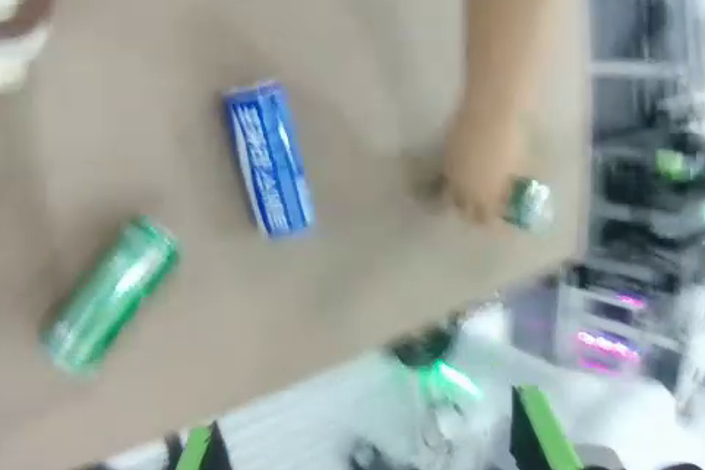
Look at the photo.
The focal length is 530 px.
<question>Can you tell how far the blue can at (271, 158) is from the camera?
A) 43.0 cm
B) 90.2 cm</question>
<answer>A) 43.0 cm</answer>
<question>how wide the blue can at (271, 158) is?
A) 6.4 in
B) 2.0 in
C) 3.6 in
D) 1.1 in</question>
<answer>B) 2.0 in</answer>
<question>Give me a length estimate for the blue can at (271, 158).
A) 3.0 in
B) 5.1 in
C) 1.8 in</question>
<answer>B) 5.1 in</answer>
